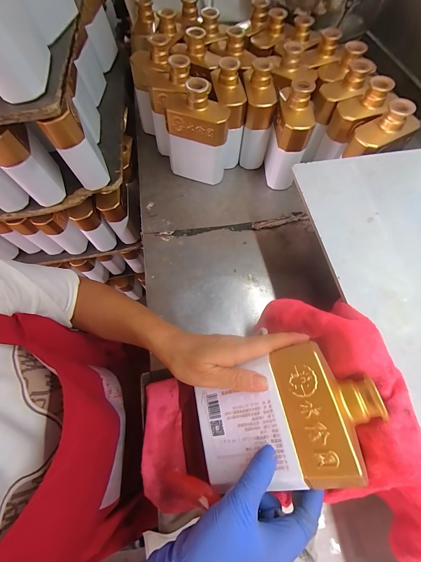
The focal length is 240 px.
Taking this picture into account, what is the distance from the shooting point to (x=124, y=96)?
2.474 feet

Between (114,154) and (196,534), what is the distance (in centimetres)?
60.8

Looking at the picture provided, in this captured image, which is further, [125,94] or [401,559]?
[125,94]

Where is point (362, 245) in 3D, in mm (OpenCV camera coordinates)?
(193, -45, 302)

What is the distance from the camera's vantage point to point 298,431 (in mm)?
201

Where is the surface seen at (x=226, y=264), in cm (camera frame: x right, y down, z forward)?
(2.9, -2.9, 42.7)

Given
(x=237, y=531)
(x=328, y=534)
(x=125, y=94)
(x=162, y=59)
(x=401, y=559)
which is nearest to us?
(x=237, y=531)

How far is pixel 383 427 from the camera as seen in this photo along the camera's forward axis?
201 mm

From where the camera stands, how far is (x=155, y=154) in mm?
553

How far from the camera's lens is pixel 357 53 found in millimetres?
406

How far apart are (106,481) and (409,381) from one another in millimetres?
347

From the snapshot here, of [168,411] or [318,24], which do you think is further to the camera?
[318,24]

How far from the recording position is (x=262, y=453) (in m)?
0.20

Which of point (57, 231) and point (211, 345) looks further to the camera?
point (57, 231)

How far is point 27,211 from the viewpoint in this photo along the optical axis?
47.1cm

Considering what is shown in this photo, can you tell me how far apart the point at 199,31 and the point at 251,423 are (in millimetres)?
638

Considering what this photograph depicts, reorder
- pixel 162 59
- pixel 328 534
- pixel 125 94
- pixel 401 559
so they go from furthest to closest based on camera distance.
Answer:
pixel 125 94 → pixel 162 59 → pixel 328 534 → pixel 401 559

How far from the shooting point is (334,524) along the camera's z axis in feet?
0.91

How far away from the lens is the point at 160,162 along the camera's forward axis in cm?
54.0

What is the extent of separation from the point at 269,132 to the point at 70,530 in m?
0.62

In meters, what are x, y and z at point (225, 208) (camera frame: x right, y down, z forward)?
(0.031, -0.148, 0.483)

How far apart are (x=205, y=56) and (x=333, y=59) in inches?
9.53

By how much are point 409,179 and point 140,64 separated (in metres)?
0.52
